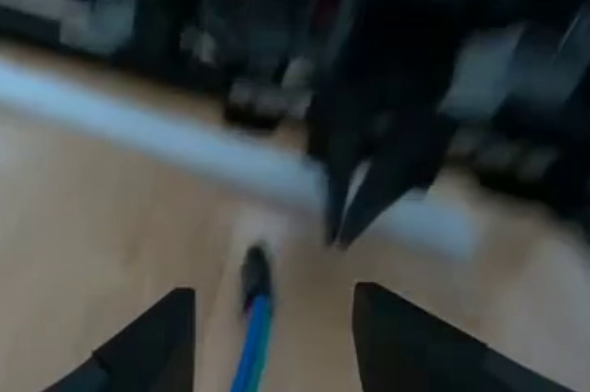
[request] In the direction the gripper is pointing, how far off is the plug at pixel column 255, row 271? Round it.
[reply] 15 centimeters.
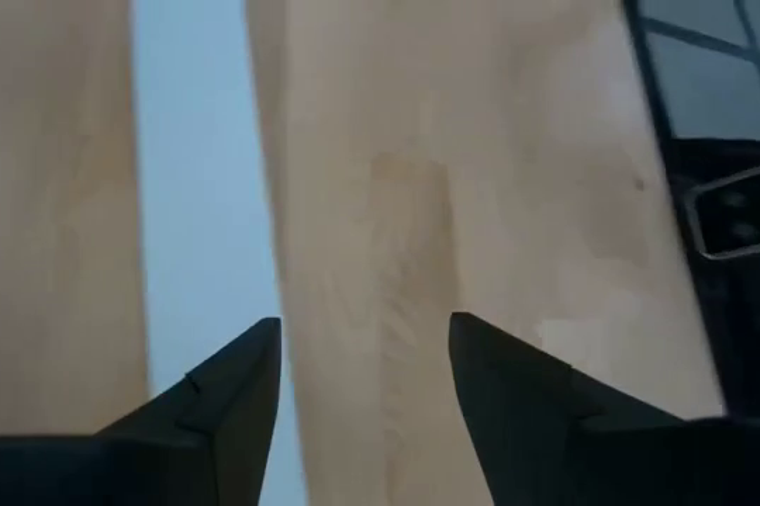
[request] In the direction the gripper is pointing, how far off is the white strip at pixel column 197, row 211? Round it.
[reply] 9 centimeters.
